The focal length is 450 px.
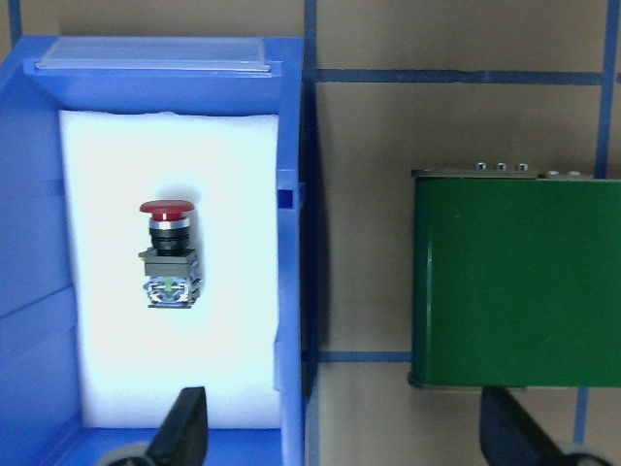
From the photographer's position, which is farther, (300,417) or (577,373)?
(577,373)

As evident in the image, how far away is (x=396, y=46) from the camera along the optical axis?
1.184 feet

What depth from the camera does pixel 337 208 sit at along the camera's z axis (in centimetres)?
38.0

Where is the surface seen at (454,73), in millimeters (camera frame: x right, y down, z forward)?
(114, -130, 363)

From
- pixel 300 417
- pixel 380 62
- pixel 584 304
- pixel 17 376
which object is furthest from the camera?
pixel 380 62

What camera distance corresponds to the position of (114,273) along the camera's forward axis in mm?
360

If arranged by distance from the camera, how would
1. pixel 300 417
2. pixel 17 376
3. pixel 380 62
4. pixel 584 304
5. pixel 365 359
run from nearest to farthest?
pixel 300 417, pixel 17 376, pixel 584 304, pixel 380 62, pixel 365 359

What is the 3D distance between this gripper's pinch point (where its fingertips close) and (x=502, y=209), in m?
0.21

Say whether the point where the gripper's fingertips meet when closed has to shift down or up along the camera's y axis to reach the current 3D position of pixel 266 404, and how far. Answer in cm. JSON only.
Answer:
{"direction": "down", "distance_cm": 8.2}

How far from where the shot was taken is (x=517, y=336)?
1.063 ft

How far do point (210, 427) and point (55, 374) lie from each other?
12.6 centimetres

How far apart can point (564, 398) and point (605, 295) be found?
0.13m

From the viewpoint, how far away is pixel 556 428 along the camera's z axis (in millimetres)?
408

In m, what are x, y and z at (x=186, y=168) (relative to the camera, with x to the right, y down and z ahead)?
(-0.098, -0.051, 0.348)

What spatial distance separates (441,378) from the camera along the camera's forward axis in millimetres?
327

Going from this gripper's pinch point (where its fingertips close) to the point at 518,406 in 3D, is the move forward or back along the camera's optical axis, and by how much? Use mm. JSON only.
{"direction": "back", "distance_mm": 30}

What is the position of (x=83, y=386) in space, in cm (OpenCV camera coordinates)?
(-18.9, 12.6, 37.1)

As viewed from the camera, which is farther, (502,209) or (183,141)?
(183,141)

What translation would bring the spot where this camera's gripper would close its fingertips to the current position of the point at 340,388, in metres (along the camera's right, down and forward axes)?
(0.012, 0.080, 0.243)

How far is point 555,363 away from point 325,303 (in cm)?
18.1

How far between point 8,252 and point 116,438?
176 mm

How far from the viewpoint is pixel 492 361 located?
1.069 ft

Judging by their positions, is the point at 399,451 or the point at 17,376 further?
the point at 399,451

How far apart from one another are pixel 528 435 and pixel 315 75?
0.31 m

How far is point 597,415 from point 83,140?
0.50 m

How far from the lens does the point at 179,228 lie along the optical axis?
326 millimetres

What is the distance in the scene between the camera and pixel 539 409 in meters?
0.41
